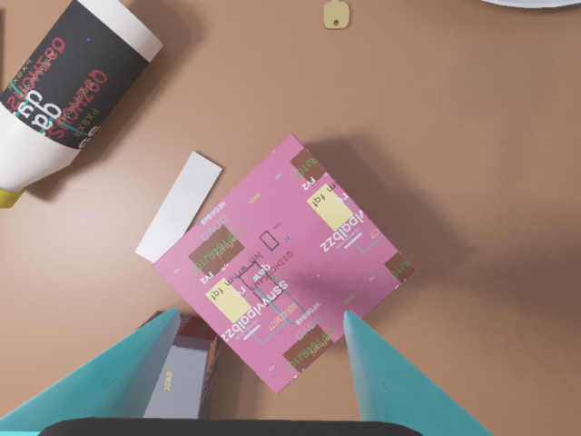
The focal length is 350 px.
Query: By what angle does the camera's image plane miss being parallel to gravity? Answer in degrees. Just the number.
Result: 85
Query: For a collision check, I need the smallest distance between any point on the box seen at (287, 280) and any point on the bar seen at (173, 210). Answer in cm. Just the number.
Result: 0.4
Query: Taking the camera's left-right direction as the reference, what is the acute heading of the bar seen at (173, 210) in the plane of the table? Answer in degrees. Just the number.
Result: 59
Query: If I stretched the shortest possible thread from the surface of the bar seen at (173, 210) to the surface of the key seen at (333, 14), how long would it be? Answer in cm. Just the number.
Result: 12.6
